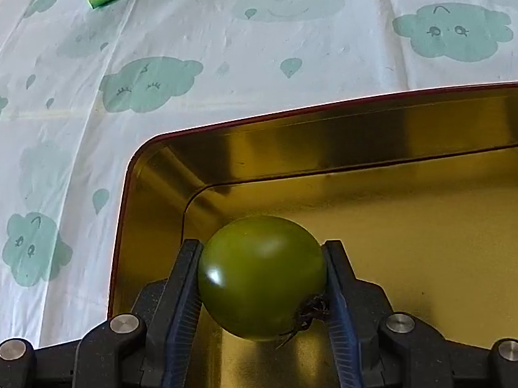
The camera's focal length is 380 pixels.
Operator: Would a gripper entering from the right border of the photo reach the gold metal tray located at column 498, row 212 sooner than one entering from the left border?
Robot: yes
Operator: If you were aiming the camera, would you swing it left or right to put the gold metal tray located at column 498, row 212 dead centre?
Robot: right
